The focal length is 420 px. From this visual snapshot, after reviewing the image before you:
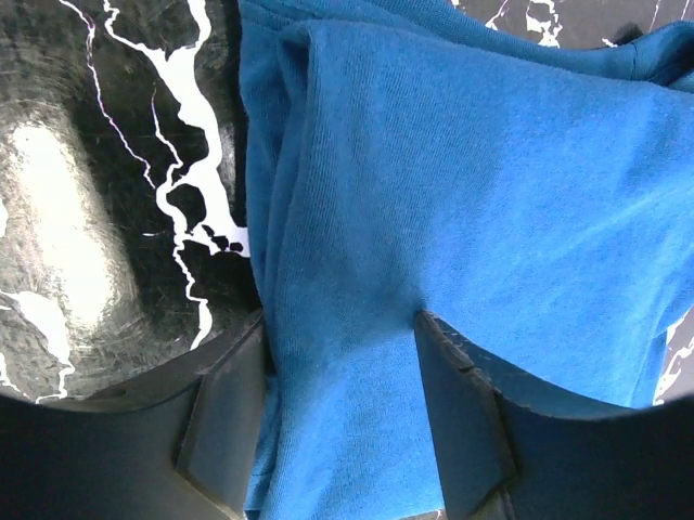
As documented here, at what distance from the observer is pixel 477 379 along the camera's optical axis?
8.3 cm

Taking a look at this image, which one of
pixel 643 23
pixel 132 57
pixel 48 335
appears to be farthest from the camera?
pixel 643 23

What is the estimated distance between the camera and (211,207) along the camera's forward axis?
12.8 centimetres

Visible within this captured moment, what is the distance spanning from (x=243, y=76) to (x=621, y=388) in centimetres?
23.8

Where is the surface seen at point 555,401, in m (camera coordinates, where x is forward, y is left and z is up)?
(0.069, -0.034, -0.023)

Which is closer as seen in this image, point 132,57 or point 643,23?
point 132,57

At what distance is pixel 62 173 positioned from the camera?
0.108 m

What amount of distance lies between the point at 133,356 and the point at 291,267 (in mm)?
67

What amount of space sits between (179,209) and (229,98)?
0.035 metres

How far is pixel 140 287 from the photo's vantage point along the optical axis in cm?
13.0

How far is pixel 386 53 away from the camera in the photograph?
106 mm

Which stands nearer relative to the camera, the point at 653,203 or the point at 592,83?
the point at 592,83

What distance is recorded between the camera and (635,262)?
187 mm

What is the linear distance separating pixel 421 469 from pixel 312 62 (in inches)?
6.22

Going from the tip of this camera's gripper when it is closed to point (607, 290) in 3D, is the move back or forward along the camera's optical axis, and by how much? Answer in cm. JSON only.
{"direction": "forward", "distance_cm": 3.9}

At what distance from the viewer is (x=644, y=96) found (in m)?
0.143

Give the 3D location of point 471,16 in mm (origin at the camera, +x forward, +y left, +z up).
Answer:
(132, -39, 78)

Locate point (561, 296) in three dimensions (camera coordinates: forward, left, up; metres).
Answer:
(0.177, -0.090, -0.014)

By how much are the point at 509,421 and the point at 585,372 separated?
0.560ft

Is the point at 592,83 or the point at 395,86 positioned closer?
the point at 395,86

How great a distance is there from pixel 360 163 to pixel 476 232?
4.9cm

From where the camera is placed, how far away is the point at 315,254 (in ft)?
0.386

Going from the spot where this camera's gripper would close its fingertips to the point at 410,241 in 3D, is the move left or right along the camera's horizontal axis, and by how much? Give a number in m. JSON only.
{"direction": "right", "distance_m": 0.021}

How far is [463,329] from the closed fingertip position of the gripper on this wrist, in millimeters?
46

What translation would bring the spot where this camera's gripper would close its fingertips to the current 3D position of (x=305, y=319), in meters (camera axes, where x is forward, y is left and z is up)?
(-0.025, 0.011, 0.003)

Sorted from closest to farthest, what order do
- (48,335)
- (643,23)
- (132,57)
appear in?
(132,57)
(48,335)
(643,23)

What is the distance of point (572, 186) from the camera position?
0.488 ft
